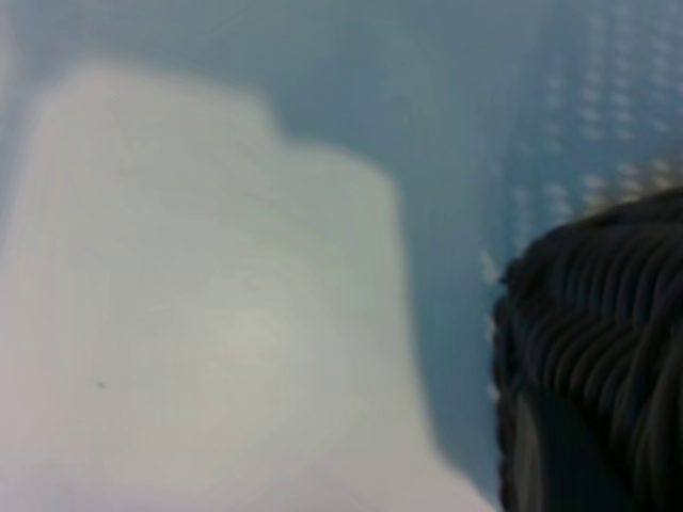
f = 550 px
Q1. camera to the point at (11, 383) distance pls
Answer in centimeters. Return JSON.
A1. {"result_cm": 13.9}

